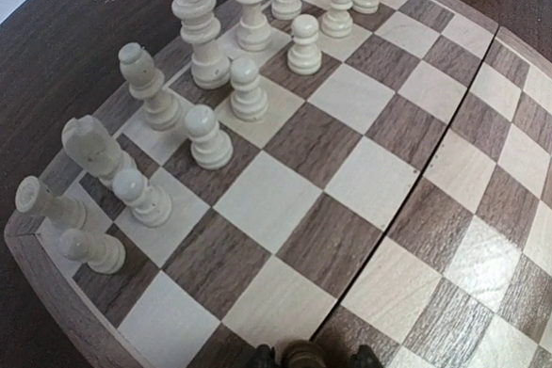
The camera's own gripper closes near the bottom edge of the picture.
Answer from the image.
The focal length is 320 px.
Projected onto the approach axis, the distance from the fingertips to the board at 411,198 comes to 0.05m.
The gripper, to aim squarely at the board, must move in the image up.
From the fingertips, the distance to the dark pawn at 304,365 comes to 0.02m.
